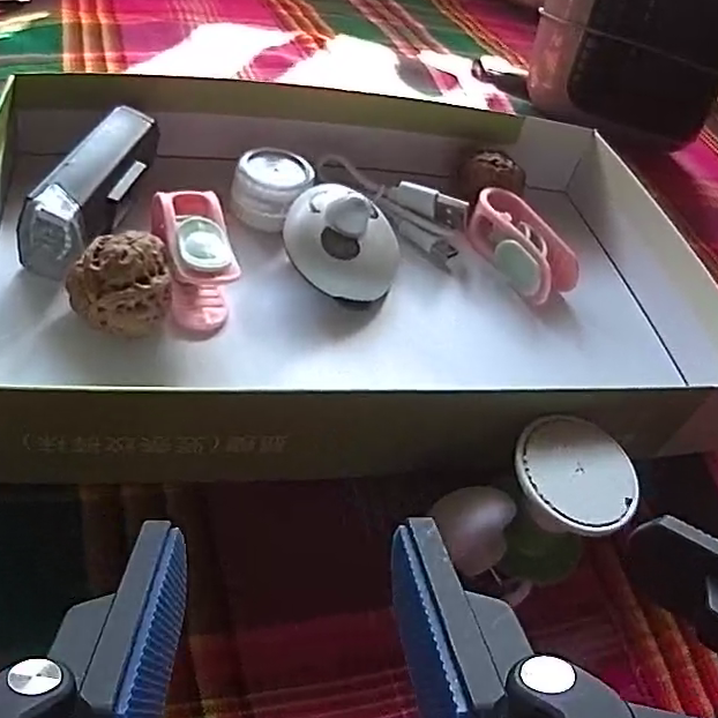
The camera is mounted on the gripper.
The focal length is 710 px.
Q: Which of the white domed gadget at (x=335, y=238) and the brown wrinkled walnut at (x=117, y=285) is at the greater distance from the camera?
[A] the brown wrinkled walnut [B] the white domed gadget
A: B
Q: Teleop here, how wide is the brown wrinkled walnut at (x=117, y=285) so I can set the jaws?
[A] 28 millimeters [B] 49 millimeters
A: A
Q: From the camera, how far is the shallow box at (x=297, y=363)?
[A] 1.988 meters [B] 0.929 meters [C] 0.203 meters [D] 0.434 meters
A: C
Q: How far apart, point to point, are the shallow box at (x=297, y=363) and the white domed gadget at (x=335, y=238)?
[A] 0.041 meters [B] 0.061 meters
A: A
